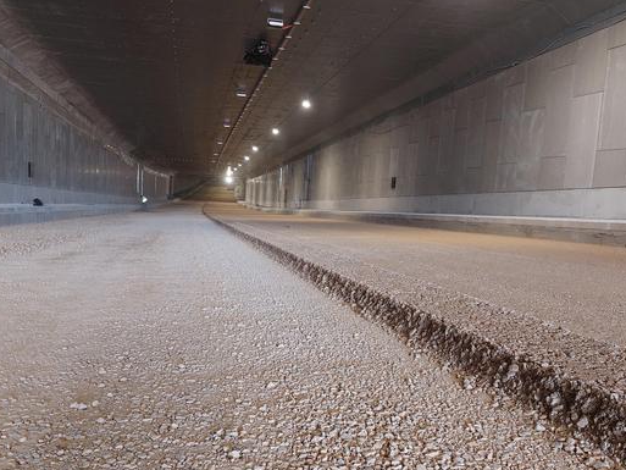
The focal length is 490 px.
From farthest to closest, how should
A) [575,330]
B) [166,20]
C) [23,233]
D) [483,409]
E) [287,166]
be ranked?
[287,166]
[166,20]
[23,233]
[575,330]
[483,409]

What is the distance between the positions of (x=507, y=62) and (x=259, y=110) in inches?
605

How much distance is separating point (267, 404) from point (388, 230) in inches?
475

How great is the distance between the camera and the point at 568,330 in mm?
2206

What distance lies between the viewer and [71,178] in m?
24.0

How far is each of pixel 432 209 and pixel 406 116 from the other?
5128 mm

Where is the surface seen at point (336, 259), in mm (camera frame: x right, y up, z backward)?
(248, -259, -5160)

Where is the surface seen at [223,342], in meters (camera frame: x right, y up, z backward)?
(-0.44, -0.53, -2.43)

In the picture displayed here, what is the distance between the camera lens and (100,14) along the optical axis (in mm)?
13778

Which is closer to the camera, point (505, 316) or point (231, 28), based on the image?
point (505, 316)

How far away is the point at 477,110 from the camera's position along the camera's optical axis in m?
15.4

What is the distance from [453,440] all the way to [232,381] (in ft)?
2.84

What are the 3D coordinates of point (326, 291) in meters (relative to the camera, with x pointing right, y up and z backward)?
(0.11, -0.45, -3.95)

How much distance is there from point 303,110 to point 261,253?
20.8 m

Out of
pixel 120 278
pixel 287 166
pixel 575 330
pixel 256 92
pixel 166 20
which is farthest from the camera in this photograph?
pixel 287 166

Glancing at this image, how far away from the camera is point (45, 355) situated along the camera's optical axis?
7.18 ft

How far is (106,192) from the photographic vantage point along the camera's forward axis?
33.4 m

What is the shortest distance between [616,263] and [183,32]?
44.4ft

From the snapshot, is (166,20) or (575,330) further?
(166,20)

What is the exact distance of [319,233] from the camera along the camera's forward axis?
10.4m

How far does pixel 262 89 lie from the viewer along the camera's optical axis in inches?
869

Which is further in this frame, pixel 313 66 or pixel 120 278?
pixel 313 66

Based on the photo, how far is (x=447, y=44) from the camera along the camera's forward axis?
15.1m
